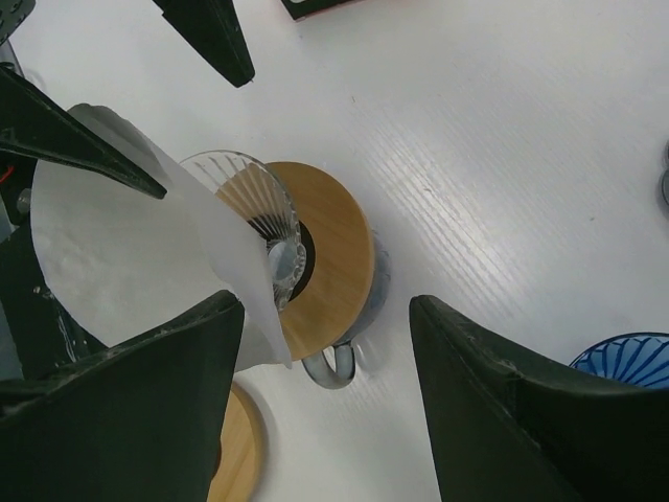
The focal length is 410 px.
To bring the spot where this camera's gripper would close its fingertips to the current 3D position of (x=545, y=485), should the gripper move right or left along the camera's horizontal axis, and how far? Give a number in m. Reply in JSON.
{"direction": "right", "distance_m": 0.035}

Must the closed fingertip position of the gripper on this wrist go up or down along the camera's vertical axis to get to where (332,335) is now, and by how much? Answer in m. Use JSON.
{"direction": "down", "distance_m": 0.029}

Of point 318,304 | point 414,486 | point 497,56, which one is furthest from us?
point 497,56

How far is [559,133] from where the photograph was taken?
0.981 feet

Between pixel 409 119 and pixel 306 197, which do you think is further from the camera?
pixel 409 119

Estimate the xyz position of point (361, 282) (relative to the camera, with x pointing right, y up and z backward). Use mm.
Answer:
(16, -19, -223)

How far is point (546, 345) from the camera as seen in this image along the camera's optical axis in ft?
0.917

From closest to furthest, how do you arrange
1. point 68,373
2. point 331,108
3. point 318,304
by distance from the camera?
point 68,373 < point 318,304 < point 331,108

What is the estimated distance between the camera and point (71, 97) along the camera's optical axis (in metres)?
0.485

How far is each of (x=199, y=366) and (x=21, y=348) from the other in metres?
0.460

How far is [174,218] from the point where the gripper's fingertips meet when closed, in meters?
0.091

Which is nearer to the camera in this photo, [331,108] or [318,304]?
[318,304]

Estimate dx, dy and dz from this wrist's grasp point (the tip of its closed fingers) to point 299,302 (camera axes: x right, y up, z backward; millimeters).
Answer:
(-16, -12, -82)

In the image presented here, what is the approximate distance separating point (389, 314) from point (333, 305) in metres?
0.104

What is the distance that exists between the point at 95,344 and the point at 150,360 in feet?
1.282

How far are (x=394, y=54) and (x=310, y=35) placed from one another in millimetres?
87

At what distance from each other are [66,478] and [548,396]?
67 millimetres

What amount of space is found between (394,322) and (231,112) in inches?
10.03

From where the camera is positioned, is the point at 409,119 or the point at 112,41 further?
the point at 112,41

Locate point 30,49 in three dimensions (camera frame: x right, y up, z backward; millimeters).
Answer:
(-391, 257, -527)

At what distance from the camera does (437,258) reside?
31.3 cm

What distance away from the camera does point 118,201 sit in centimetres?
18.3

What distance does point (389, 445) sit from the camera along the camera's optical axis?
0.302 metres

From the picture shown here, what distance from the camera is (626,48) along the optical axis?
0.294m

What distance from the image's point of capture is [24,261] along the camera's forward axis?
45.7 centimetres

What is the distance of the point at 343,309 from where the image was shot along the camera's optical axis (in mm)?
223

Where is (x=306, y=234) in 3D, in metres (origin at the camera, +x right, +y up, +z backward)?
(-0.014, 0.007, -0.237)
